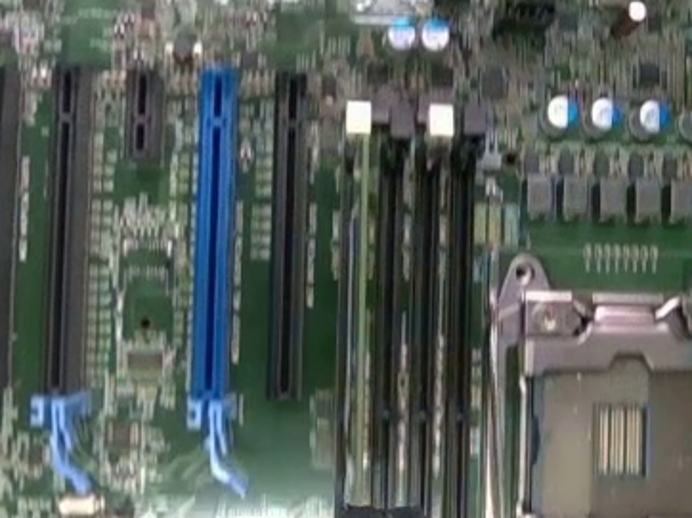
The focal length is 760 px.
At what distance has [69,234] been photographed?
0.685 ft

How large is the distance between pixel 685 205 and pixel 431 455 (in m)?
0.101

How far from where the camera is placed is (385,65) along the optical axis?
0.216 meters

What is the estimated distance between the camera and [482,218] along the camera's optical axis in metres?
0.216

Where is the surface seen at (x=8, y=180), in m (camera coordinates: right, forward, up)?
(-0.094, 0.210, 0.022)

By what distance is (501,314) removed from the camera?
21.3 centimetres

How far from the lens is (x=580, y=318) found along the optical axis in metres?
0.213

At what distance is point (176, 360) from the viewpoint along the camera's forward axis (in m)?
0.212

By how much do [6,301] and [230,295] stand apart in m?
0.062

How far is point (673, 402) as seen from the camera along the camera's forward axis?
0.701 feet

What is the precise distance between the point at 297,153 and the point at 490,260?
0.062 metres

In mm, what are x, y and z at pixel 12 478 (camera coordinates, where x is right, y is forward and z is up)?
(-93, 209, -61)

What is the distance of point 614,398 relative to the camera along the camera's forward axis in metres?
0.213

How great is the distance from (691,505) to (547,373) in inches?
2.22

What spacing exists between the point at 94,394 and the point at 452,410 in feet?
0.329

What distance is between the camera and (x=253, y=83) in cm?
21.5

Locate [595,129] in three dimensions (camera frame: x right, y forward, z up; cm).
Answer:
(7.1, 21.3, 3.7)

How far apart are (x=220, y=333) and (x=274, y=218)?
3.5 cm
